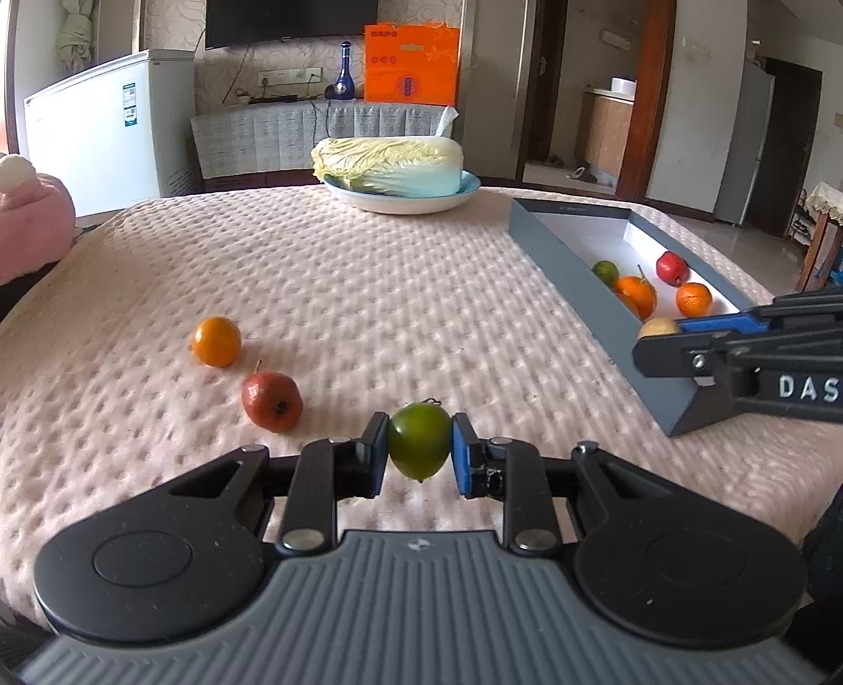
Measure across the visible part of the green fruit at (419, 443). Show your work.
Physical size ~ 3.0 cm
Edge pixels: (419, 402), (419, 482)
Size in the image = 482 - 402 = 80 px
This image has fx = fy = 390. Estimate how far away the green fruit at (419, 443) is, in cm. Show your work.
Distance from the camera = focal length * physical size / size in the image = 390 * 3.0 / 80 = 14.6 cm
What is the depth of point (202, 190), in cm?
177.5
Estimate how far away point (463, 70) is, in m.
1.763
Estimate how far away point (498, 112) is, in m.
1.924
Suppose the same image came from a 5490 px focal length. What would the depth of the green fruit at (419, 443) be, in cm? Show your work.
Distance from the camera = focal length * physical size / size in the image = 5490 * 3.0 / 80 = 205.9 cm
